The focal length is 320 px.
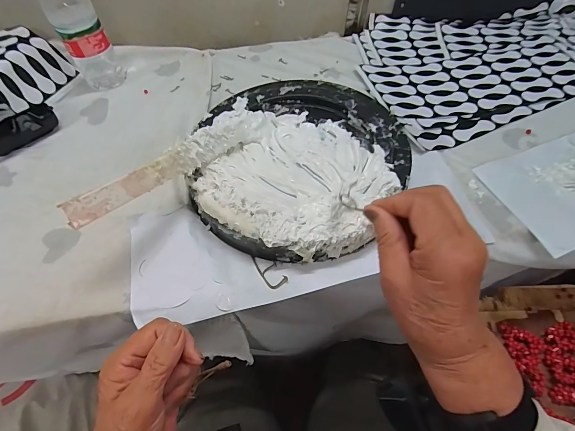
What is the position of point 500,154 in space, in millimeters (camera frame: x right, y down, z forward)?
(304, -87, 454)

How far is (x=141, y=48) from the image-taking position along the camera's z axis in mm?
608

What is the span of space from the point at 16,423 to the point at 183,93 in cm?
58.6

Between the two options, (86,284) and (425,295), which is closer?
(425,295)

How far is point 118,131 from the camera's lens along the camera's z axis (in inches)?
19.20

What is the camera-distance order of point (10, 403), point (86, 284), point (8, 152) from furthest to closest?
point (10, 403) → point (8, 152) → point (86, 284)

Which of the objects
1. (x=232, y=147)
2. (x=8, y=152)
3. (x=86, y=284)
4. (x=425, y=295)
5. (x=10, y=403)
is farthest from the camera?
(x=10, y=403)

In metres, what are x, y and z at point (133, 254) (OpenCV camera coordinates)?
(-0.177, 0.045, 0.364)

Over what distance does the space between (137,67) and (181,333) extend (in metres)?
0.538

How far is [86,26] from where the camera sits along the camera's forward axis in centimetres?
47.6

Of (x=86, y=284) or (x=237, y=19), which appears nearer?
(x=86, y=284)

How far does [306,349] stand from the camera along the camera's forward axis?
62.1 centimetres

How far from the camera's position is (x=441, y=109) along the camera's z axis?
502 mm

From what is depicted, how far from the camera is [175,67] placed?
1.878 ft

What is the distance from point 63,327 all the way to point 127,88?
0.394m

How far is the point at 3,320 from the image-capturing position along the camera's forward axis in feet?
1.075

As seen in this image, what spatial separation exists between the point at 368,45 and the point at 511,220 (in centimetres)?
41.4

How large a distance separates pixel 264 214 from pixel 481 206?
0.907 ft

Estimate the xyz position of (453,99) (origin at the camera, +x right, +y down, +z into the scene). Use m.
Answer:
(0.270, -0.190, 0.519)

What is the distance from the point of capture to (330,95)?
453mm

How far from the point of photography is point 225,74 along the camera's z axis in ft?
1.849

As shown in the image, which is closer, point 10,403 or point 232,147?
point 232,147

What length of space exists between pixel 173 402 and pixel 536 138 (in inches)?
22.43
